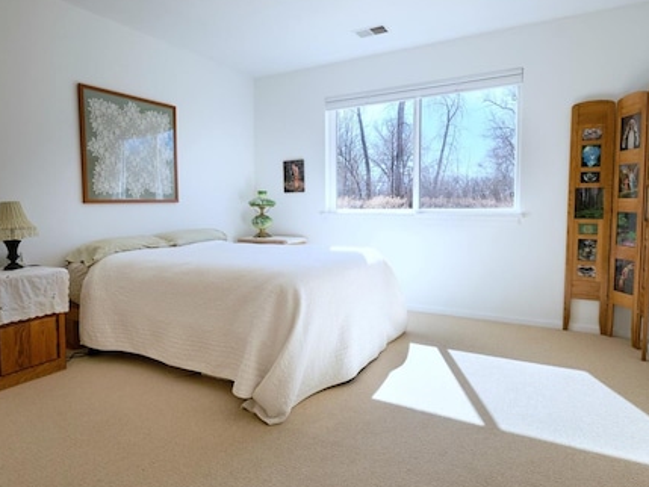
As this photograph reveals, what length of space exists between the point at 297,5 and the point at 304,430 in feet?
9.27

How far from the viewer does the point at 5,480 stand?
160cm

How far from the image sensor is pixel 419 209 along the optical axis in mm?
4115

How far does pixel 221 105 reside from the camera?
14.5 ft

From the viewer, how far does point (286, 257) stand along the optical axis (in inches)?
112

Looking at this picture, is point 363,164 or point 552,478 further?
point 363,164

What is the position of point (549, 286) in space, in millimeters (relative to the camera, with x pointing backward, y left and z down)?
(-3595, -1869, 352)

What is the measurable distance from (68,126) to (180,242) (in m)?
1.21

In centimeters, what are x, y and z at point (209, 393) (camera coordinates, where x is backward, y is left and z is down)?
(-236, 64, 83)

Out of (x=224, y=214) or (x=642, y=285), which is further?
(x=224, y=214)

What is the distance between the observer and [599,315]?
3404mm

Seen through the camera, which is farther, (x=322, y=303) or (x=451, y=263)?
(x=451, y=263)

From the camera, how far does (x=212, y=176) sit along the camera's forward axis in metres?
4.37

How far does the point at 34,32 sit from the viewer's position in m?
2.80

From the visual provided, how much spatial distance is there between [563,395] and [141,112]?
144 inches

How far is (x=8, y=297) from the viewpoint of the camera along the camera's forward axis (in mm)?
2328

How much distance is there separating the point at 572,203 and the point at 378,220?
5.47 ft

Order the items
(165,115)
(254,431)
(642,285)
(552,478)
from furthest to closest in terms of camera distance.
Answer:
(165,115), (642,285), (254,431), (552,478)

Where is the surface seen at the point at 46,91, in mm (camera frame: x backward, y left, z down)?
(-2905, 1991, -1088)

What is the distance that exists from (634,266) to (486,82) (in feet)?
6.09

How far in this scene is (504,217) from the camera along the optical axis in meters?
3.70

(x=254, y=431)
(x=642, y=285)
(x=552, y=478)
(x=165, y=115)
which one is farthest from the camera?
(x=165, y=115)

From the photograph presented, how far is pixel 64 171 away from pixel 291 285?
208cm
